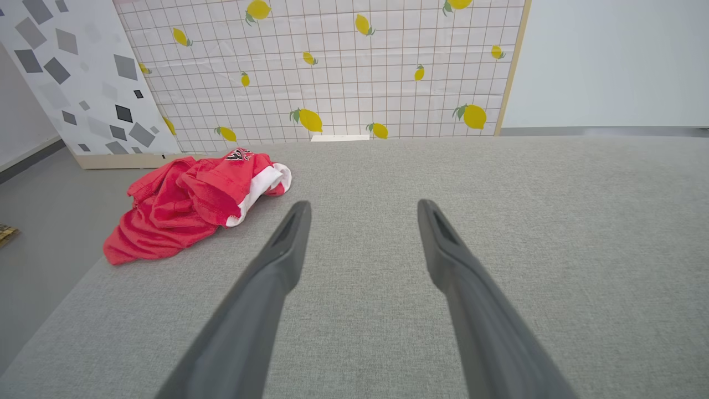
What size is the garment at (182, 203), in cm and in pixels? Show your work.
True size ≈ 21.1 cm
Endpoints: (106, 240), (271, 161)
Apparent size = sqrt((271 - 106)^2 + (240 - 161)^2) = 183 px
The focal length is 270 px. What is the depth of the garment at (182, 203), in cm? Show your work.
Depth = focal length * true size / apparent size = 270 * 21.1 / 183 = 31.1 cm
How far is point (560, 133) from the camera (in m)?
1.10
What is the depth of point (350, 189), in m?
0.36
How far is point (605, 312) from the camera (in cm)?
21.4
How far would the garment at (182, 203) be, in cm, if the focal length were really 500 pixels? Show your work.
Depth = focal length * true size / apparent size = 500 * 21.1 / 183 = 57.7 cm
